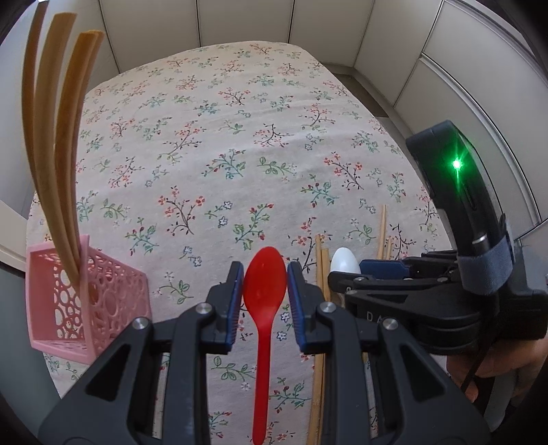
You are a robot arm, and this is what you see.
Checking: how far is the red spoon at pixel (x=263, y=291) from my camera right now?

Looks like 9.6 cm.

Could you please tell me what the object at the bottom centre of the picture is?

A red spoon

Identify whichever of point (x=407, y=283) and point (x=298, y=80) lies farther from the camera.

Point (x=298, y=80) is farther.

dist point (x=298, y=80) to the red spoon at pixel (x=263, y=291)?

Roughly 37.5 cm in a straight line.

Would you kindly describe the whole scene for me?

A surface covered with a pale floral cloth holds a red spoon, some thin wooden sticks and a pink perforated container with long wooden pieces in it. A black gripper device with a glowing green light is on the right, with part of a person's hand behind it. Pale panels can be seen in the background.

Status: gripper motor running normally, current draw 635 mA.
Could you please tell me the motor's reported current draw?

The motor's reported current draw is 635 mA.

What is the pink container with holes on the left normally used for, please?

Holding utensils or other small items

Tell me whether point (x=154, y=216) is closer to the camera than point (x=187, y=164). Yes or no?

yes

